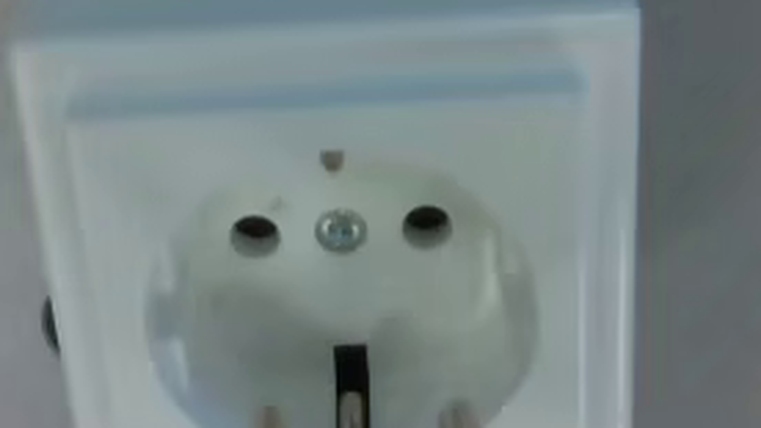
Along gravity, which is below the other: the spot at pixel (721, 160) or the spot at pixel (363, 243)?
The spot at pixel (721, 160) is lower.
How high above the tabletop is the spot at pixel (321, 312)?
Its height is 1.3 in.
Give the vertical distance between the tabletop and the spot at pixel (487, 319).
It's 1.6 in up.
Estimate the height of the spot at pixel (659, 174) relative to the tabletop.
Its height is 0.0 in.
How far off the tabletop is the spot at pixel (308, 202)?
Its height is 1.3 in.
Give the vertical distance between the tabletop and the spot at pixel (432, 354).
It's 1.5 in up.
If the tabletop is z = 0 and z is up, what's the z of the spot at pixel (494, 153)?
It's 1.9 in up.
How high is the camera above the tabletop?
The camera is at 7.4 in.
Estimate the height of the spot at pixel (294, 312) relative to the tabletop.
Its height is 1.3 in.
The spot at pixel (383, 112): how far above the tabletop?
It's 1.9 in up.
